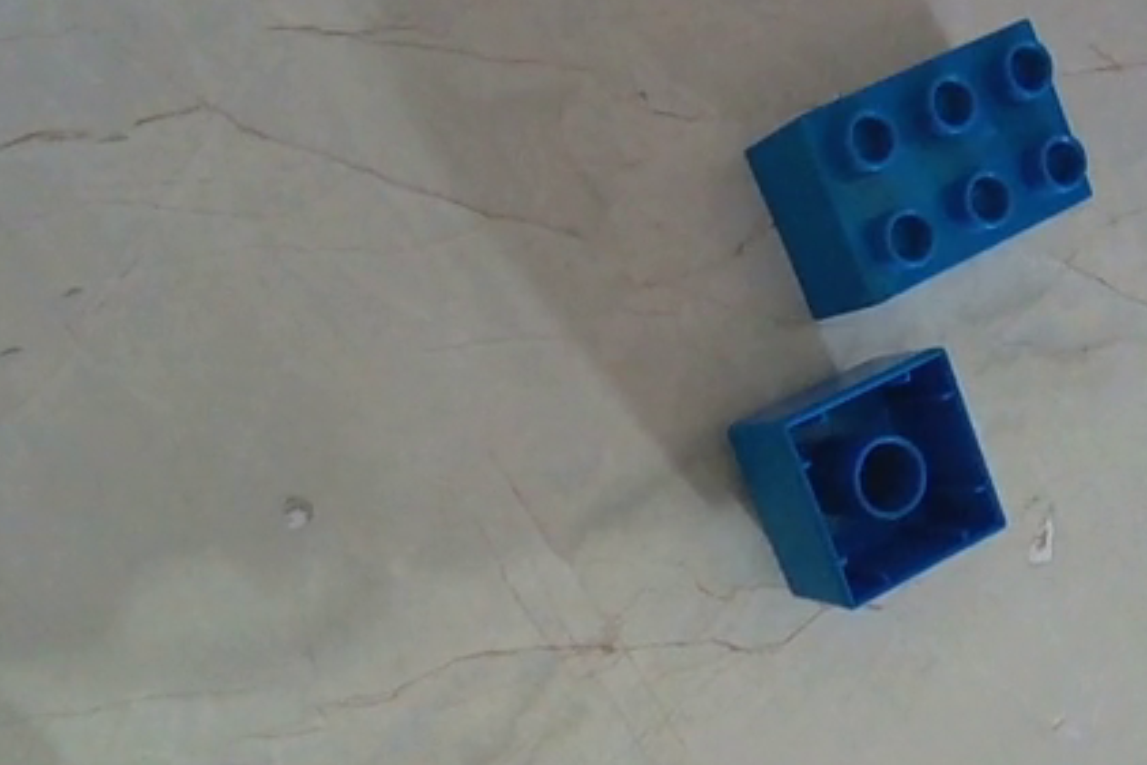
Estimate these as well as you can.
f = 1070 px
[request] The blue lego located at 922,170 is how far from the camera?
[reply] Roughly 17.0 cm from the viewpoint.
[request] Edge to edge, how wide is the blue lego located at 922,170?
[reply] I'd say 3.1 cm.
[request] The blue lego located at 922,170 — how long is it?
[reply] Approximately 5.0 cm.
